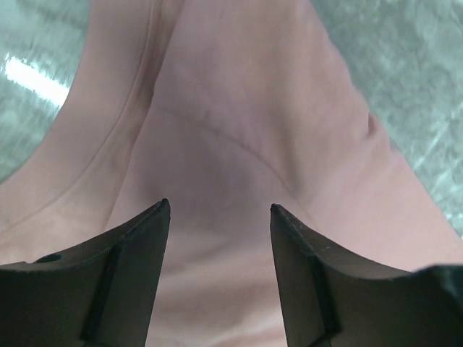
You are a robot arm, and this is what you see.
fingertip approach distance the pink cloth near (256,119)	4 cm
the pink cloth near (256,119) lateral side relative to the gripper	Right
